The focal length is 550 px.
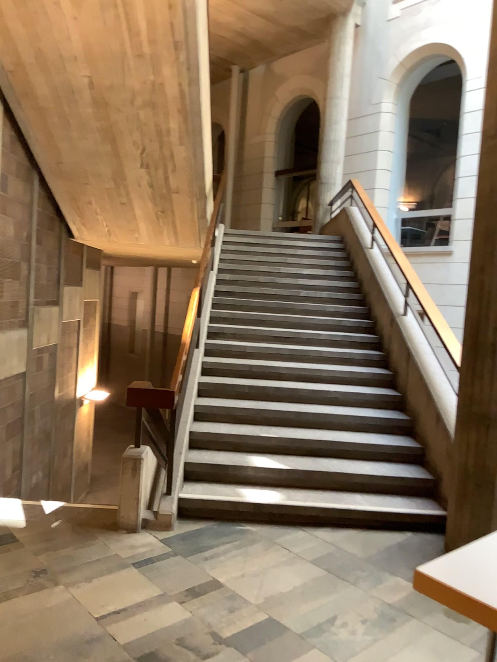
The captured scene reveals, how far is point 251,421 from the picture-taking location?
466cm

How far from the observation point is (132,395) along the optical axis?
397cm

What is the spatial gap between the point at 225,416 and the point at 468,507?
2044 millimetres

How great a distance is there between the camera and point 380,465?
4.32 metres

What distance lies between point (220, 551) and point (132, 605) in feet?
2.51

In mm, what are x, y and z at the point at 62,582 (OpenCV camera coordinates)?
(-984, 1371, 2898)

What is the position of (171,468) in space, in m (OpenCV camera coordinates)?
(-0.57, 1.07, 4.06)

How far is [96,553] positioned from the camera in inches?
127

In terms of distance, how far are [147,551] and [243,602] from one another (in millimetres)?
760

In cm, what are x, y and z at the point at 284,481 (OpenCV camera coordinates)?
(29, 121, 422)

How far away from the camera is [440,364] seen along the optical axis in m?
4.49

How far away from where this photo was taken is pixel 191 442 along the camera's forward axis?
4402mm

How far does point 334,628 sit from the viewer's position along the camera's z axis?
8.69 feet

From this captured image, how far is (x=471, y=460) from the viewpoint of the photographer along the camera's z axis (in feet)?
11.2

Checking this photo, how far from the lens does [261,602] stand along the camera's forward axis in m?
2.85

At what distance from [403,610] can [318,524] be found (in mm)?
1063

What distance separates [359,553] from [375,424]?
1432 millimetres
